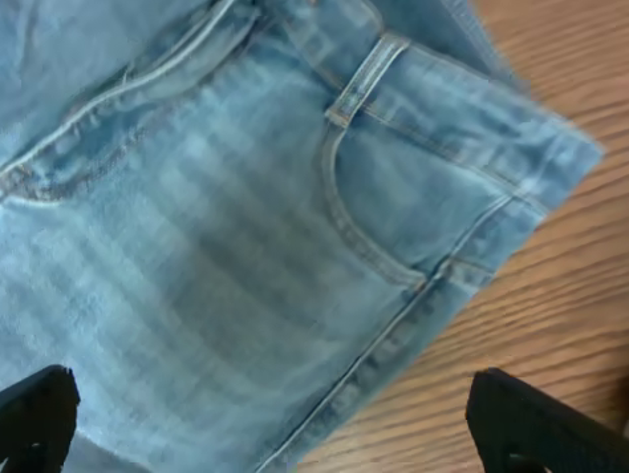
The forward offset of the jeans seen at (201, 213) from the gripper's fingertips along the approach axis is 0.134 metres.
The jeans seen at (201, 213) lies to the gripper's left.
